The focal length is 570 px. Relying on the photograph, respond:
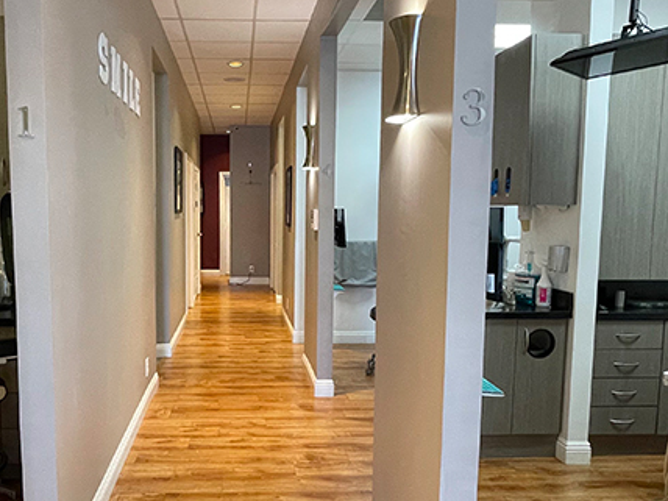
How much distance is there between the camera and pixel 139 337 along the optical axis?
358cm

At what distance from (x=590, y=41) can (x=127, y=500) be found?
3.42 metres

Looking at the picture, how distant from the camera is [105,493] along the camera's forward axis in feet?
8.36

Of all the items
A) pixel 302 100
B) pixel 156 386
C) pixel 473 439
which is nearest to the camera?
pixel 473 439

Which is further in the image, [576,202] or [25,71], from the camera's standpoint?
[576,202]

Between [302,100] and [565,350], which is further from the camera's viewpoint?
[302,100]

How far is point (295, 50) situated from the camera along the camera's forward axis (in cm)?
550

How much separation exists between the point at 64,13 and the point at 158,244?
327 cm

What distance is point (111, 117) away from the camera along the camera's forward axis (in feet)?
8.91

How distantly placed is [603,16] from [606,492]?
2.53m

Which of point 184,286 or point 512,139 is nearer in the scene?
point 512,139

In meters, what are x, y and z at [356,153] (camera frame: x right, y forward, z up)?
(0.20, 6.22, 1.04)

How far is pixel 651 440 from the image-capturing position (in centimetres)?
362

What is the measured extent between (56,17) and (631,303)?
3600 mm

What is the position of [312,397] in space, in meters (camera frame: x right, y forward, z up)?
(-0.19, 4.33, -1.13)

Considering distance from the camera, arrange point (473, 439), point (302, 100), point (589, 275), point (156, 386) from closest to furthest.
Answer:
point (473, 439) → point (589, 275) → point (156, 386) → point (302, 100)

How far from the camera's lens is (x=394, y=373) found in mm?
2278

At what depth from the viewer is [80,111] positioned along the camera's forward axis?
218 cm

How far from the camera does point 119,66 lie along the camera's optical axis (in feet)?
9.43

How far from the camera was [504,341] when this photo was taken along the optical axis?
339cm

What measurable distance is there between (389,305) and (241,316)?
5168 millimetres

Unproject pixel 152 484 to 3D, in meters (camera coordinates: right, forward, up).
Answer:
(-0.95, 2.81, -1.21)

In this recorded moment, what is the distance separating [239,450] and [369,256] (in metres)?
3.12
